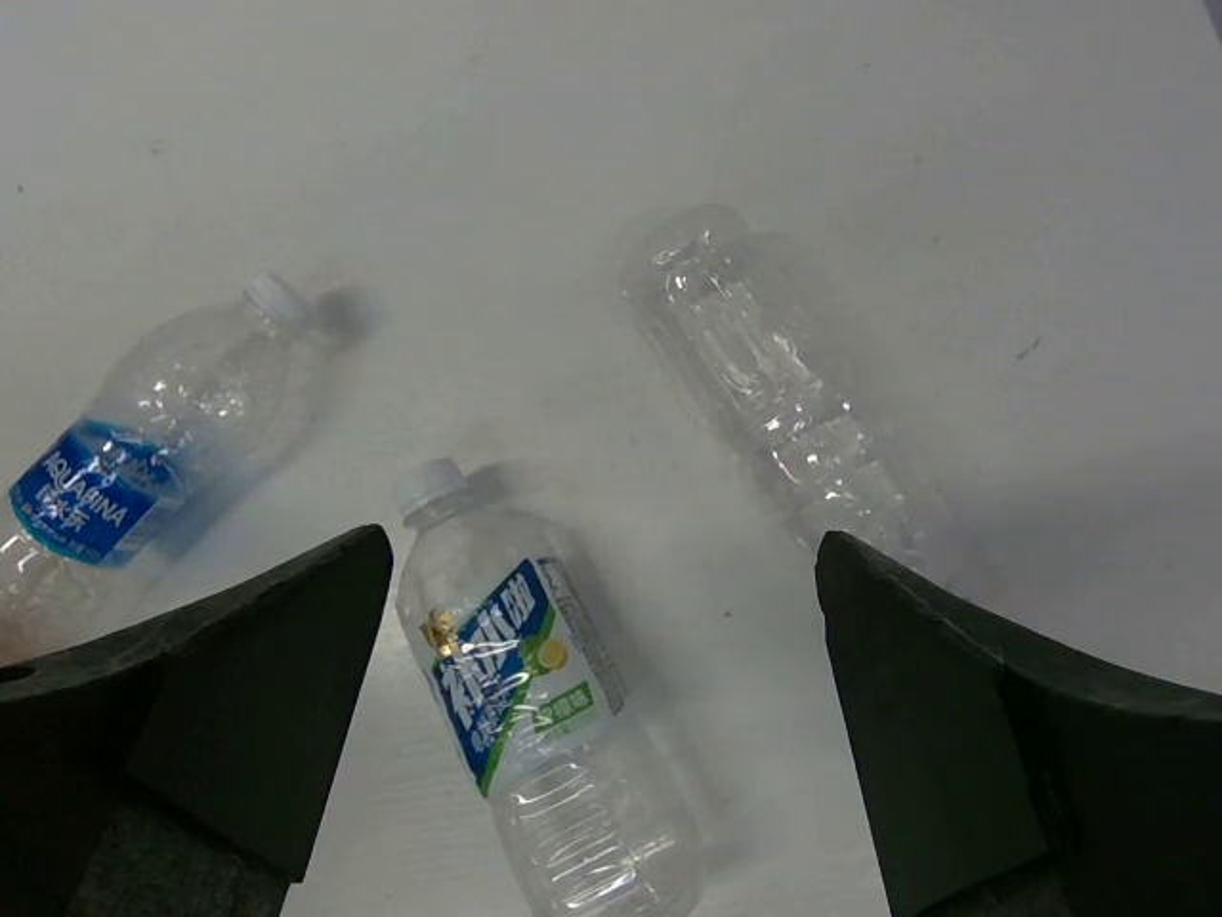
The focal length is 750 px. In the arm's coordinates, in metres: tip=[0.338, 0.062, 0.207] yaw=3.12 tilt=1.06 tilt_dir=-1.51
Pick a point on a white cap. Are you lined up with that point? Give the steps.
White cap: at (434, 478)
Where the gripper would land, going straight down: (683, 572)
Error right in the picture ~ -0.098 m
Error up in the picture ~ 0.037 m
Picture right, in the arm's axes = (cos(yaw), sin(yaw)) = (cos(3.12), sin(3.12)) = (-1.000, 0.022)
Picture up, in the arm's axes = (-sin(yaw), cos(yaw)) = (-0.022, -1.000)
Move = error right * picture right + error up * picture up = -0.098 * (-1.000, 0.022) + 0.037 * (-0.022, -1.000) = (0.097, -0.039) m
Goal = tip + move = (0.338, 0.062) + (0.097, -0.039) = (0.435, 0.023) m
Distance to move = sqrt(0.097**2 + (-0.039)**2) = 0.105 m
Lined up (within 0.02 m)? 0.105 >= 0.02, so no
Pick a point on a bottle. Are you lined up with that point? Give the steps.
Bottle: at (596, 830)
Where the gripper would land, going straight down: (683, 572)
Error right in the picture ~ -0.028 m
Error up in the picture ~ -0.093 m
Picture right, in the arm's axes = (cos(yaw), sin(yaw)) = (cos(3.12), sin(3.12)) = (-1.000, 0.022)
Picture up, in the arm's axes = (-sin(yaw), cos(yaw)) = (-0.022, -1.000)
Move = error right * picture right + error up * picture up = -0.028 * (-1.000, 0.022) + (-0.093) * (-0.022, -1.000) = (0.030, 0.092) m
Goal = tip + move = (0.338, 0.062) + (0.030, 0.092) = (0.368, 0.154) m
Distance to move = sqrt(0.030**2 + 0.092**2) = 0.097 m
Lined up (within 0.02 m)? 0.097 >= 0.02, so no
